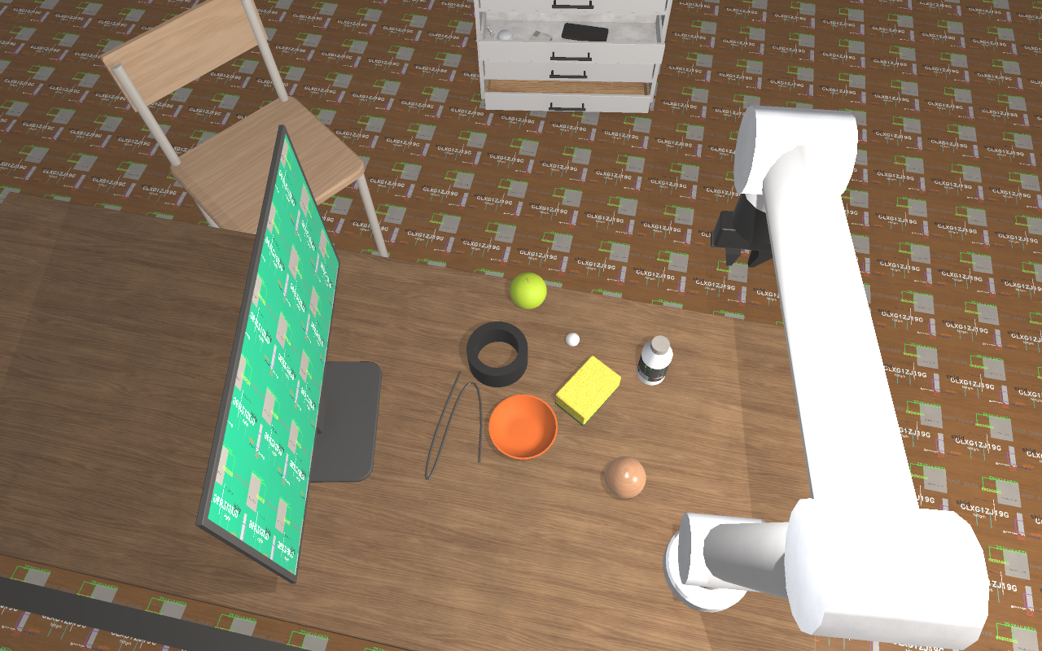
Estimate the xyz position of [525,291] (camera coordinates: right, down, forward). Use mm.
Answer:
(8, -61, 1313)

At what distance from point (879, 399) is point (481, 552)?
0.720 m

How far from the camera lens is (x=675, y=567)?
43.31 inches

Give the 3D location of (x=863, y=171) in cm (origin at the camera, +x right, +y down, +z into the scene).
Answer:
(127.2, -57.3, 269.2)

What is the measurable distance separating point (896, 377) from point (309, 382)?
1.905 m

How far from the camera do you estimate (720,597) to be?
3.538ft

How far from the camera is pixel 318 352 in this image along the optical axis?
1.183 metres

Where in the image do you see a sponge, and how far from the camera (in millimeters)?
(587, 390), 1238 millimeters

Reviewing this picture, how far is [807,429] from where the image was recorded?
61.6 cm

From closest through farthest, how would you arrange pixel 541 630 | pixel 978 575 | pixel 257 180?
pixel 978 575 → pixel 541 630 → pixel 257 180

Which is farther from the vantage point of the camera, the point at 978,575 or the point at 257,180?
the point at 257,180

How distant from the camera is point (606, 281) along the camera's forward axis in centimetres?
246.7

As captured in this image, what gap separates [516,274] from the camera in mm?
2485

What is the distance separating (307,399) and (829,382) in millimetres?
781

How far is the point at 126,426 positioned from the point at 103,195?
177.5 centimetres

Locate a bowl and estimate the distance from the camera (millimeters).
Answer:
[523, 426], 1245 millimeters

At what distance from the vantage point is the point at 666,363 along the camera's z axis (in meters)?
1.218

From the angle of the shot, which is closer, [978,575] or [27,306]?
[978,575]

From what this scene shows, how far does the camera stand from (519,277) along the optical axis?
4.354 ft
